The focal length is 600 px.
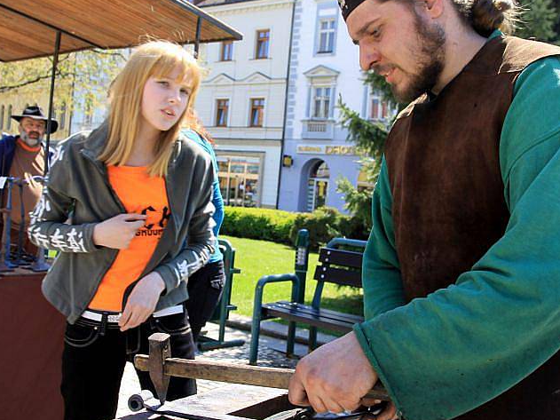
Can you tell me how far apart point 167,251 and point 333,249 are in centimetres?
361

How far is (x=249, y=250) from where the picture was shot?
580 inches

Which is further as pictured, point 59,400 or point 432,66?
point 59,400

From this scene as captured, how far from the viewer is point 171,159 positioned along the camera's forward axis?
2.33 metres

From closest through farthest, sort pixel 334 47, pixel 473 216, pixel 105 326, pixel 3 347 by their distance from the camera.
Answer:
pixel 473 216 → pixel 105 326 → pixel 3 347 → pixel 334 47

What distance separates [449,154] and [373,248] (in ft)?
1.57

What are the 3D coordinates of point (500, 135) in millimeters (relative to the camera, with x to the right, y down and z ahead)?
(414, -140, 1128)

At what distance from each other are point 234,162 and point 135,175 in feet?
91.9

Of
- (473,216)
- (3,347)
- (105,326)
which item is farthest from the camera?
(3,347)

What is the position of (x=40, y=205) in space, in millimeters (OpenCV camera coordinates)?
(-918, -17, 2324)

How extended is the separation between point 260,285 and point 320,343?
126 centimetres

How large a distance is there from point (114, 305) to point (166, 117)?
2.34ft

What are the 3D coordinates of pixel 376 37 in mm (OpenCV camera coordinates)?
(214, -381, 1323)

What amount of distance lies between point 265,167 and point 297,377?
28.1 metres

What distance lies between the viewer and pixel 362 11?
1.32 metres

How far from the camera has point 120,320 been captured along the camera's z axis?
2.15m

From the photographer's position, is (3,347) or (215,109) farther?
(215,109)

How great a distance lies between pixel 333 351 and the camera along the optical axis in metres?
1.04

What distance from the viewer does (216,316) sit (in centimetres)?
625

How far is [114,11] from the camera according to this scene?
4.07 metres

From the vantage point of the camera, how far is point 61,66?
12340 millimetres

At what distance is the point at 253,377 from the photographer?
1206 mm

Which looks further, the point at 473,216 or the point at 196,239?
the point at 196,239
